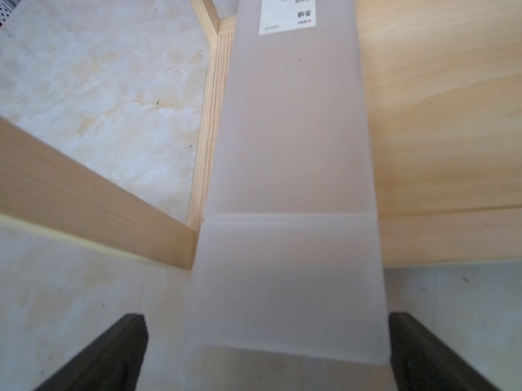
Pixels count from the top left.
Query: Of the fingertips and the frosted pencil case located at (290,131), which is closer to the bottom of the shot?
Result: the fingertips
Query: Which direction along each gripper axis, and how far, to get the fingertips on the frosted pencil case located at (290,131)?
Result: right by 12 mm, up by 52 mm and forward by 55 mm
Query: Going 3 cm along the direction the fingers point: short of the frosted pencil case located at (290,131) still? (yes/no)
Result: yes
